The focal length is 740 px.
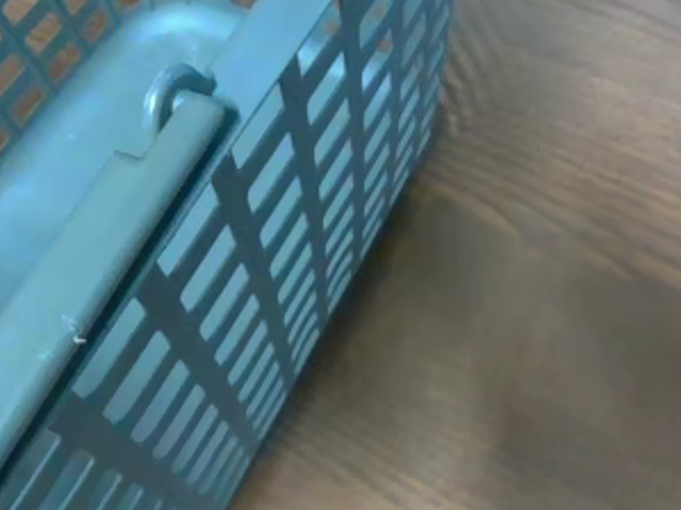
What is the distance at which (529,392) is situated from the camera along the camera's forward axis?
397 millimetres

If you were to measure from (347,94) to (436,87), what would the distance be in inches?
5.66

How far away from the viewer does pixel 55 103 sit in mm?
492

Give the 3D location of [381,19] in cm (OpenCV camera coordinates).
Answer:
(1.5, -8.1, 26.1)

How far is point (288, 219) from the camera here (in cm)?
25.6

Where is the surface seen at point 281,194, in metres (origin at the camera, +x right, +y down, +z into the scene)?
(-0.018, -0.019, 0.241)

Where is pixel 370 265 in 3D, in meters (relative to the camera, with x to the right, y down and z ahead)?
(0.019, 0.007, 0.447)

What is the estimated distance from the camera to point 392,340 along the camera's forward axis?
0.42 meters

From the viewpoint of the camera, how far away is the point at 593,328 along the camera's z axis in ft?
1.35

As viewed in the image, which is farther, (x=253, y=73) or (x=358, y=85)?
(x=358, y=85)

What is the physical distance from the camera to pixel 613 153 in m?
0.47

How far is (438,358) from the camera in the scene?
41.3 centimetres

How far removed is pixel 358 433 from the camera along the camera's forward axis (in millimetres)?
397

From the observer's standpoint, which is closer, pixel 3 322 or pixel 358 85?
pixel 3 322

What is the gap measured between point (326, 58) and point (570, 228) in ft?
0.86

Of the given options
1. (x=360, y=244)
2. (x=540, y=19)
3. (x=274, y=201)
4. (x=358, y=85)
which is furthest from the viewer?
(x=540, y=19)

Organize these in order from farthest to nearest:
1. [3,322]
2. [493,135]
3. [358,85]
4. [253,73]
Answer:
1. [493,135]
2. [358,85]
3. [253,73]
4. [3,322]

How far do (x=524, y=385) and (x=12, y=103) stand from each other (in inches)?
13.64

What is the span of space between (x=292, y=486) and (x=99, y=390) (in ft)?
0.75

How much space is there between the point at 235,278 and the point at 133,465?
0.207ft

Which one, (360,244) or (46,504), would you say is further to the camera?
(360,244)

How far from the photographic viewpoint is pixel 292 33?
0.18 meters

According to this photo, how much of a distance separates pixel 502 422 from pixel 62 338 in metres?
0.30
